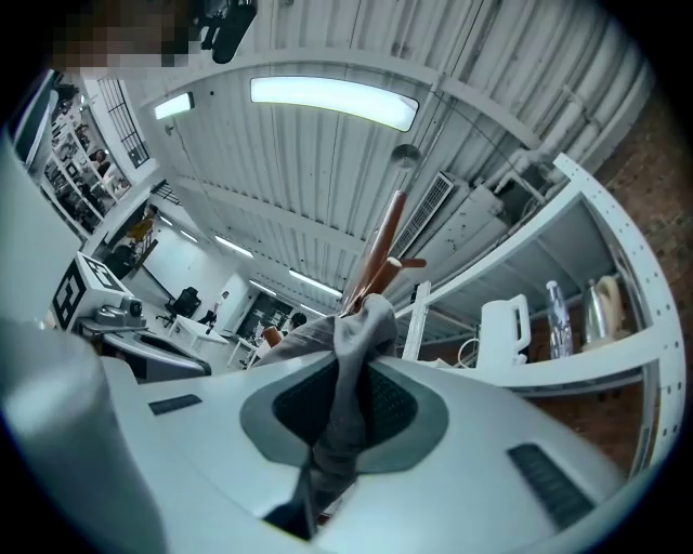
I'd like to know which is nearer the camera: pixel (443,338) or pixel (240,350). pixel (443,338)
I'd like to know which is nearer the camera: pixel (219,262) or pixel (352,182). pixel (352,182)
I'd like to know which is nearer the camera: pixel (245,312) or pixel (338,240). pixel (338,240)
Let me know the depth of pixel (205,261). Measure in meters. 4.51 m
